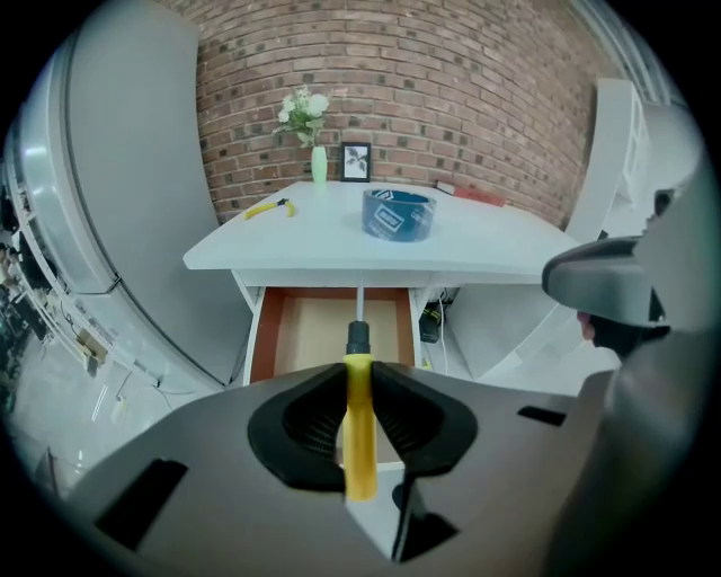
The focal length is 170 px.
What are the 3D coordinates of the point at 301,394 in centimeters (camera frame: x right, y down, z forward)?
(-2.6, 5.0, 6.7)

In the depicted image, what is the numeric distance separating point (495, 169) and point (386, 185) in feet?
1.86

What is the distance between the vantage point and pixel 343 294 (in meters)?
0.39

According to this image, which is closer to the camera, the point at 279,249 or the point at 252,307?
the point at 279,249

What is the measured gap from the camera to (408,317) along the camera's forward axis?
0.993ft

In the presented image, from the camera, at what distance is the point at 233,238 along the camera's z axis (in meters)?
0.19

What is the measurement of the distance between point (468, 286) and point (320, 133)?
0.99 meters

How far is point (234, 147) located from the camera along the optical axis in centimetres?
46.7

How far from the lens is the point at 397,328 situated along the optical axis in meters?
0.37

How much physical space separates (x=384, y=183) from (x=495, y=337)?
0.80m

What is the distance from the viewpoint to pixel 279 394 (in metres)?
0.06

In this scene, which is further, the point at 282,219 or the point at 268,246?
the point at 282,219

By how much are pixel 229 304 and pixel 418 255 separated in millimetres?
870

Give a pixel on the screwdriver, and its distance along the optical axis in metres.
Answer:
[358,419], 0.101 metres

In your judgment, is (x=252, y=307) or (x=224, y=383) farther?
(x=224, y=383)

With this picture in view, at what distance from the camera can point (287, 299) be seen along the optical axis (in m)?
0.39

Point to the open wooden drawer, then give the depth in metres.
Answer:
(303,335), 0.356 metres

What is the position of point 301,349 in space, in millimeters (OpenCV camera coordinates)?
(-124, 144, 343)

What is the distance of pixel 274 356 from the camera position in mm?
325
